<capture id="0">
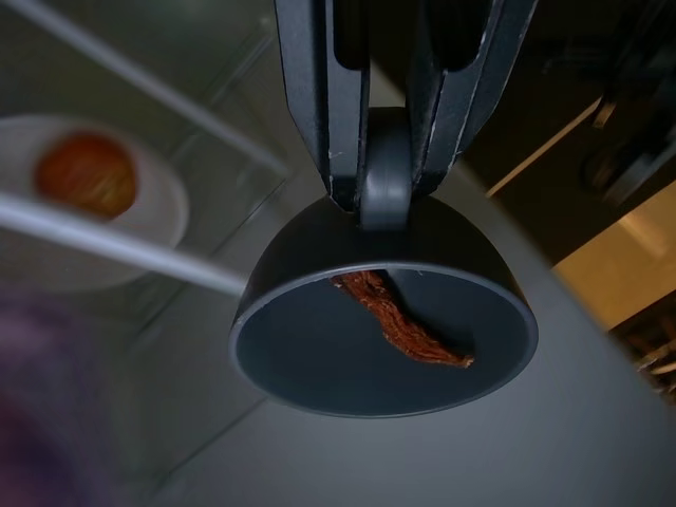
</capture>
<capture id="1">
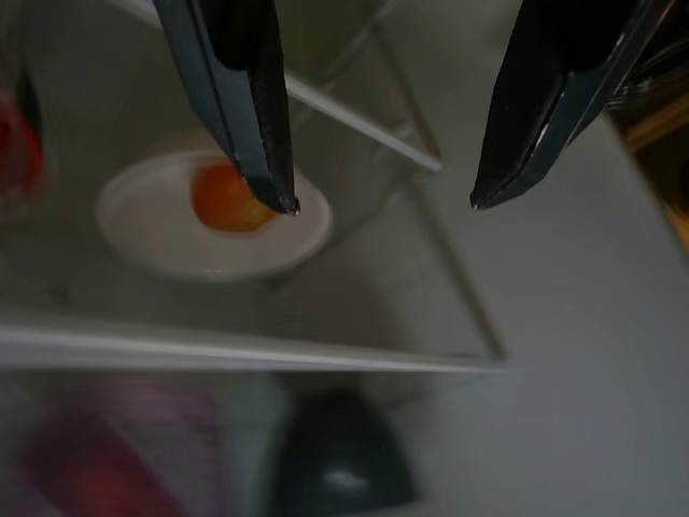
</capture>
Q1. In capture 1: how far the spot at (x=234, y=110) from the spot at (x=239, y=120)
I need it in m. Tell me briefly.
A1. distance from the spot at (x=234, y=110) to the spot at (x=239, y=120) is roughly 0.002m

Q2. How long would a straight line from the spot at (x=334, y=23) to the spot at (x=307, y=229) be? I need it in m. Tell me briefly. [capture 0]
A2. A string stretched from the spot at (x=334, y=23) to the spot at (x=307, y=229) would measure 0.055m.

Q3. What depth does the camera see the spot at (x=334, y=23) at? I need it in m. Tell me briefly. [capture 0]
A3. From where the picture was taken, the spot at (x=334, y=23) is about 0.061m away.

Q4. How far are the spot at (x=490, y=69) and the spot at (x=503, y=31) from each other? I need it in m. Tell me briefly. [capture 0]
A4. The distance from the spot at (x=490, y=69) to the spot at (x=503, y=31) is 0.005m.

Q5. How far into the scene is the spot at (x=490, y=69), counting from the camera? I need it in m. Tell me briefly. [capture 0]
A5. The depth of the spot at (x=490, y=69) is 0.066m.

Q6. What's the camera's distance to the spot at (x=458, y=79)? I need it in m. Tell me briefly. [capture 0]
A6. Looking through the camera, the spot at (x=458, y=79) is about 0.065m away.

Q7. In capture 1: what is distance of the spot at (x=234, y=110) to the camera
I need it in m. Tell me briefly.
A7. Measured from the camera, the spot at (x=234, y=110) is 0.072m away.

